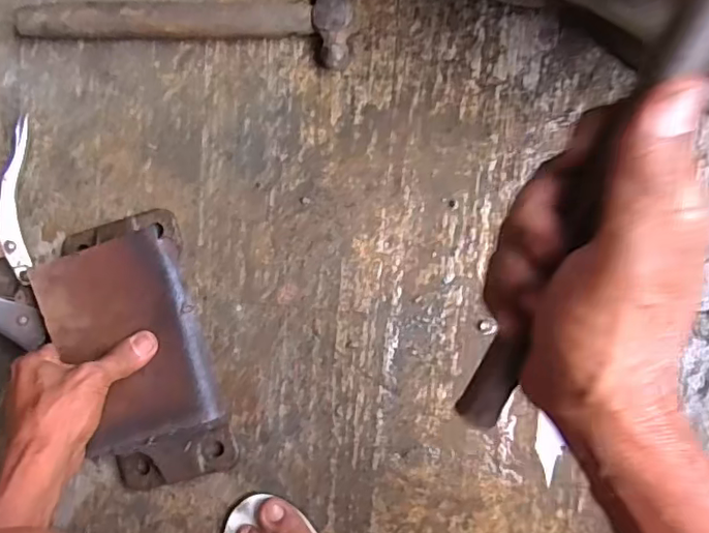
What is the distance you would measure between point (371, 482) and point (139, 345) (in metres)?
0.234

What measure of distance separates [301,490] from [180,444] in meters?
0.117

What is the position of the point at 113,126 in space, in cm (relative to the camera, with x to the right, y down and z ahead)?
(-22.1, -12.7, 53.8)

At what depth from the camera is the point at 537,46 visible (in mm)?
546

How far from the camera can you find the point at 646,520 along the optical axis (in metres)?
0.253

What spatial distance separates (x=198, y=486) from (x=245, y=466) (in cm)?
4.8

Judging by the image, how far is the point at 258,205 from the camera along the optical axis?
53.3 centimetres

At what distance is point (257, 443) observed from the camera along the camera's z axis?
0.517 m

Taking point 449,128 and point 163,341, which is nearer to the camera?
point 163,341

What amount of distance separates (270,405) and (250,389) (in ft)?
0.073

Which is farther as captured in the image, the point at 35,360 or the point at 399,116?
the point at 399,116

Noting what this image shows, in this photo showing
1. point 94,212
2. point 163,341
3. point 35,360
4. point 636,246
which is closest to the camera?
point 636,246

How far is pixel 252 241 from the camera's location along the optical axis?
1.742ft

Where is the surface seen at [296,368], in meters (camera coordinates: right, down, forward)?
(-0.052, 0.091, 0.523)

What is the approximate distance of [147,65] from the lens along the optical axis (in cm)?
54.1

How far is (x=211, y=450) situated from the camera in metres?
0.506

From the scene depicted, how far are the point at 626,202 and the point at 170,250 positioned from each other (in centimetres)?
35.1

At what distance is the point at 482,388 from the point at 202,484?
327 millimetres

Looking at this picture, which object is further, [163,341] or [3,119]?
[3,119]

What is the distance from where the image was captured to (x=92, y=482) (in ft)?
1.692

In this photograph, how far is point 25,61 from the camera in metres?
0.540

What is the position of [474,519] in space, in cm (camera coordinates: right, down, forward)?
(10.2, 21.8, 51.8)

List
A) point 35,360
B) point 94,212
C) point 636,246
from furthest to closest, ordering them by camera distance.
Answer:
point 94,212, point 35,360, point 636,246
